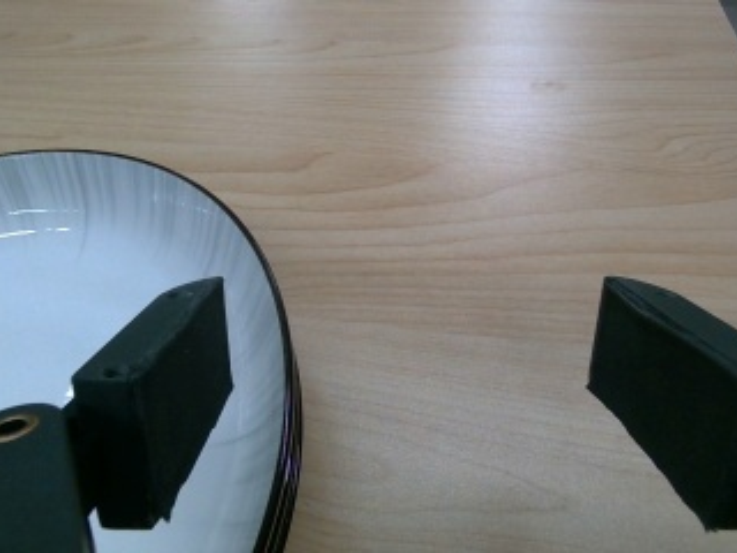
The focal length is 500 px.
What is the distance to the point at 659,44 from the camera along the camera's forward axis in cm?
26.1

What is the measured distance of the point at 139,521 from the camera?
6.8cm

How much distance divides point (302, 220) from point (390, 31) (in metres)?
0.151

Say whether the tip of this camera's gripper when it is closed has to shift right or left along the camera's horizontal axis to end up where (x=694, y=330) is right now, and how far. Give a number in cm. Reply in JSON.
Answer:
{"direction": "right", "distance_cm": 3.9}

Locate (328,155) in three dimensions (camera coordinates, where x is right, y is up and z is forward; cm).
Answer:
(-1.8, 5.4, 22.5)

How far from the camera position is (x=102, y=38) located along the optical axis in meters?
0.304

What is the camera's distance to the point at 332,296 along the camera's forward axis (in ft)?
0.590

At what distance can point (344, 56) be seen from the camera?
0.274 meters

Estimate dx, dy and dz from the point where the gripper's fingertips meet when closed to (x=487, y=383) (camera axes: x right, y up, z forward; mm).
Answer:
(28, -27, 44)

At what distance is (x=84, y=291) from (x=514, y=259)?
146 mm

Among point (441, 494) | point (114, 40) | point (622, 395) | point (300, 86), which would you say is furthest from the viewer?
point (114, 40)

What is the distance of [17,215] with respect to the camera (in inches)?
6.36

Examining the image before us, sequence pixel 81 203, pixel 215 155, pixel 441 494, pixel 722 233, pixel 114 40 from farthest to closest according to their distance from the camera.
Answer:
pixel 114 40 → pixel 215 155 → pixel 722 233 → pixel 81 203 → pixel 441 494

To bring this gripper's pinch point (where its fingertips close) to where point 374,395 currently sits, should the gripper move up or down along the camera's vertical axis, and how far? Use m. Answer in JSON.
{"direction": "down", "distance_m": 0.031}

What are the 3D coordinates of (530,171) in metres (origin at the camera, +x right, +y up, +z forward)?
(0.069, 0.044, 0.211)

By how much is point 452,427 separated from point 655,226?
113 millimetres

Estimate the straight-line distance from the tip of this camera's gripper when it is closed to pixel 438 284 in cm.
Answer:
7.0

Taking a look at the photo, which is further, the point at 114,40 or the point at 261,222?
the point at 114,40

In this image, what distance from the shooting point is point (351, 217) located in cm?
20.2

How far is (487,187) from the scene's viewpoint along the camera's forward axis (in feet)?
0.680

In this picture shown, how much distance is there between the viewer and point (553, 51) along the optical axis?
264 mm

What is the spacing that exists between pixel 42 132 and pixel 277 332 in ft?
0.714

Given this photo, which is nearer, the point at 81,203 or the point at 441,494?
the point at 441,494

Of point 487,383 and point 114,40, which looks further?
point 114,40

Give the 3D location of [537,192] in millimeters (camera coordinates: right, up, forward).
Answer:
(69, 34, 204)

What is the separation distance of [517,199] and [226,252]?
0.396 ft

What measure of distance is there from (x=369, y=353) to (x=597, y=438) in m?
0.072
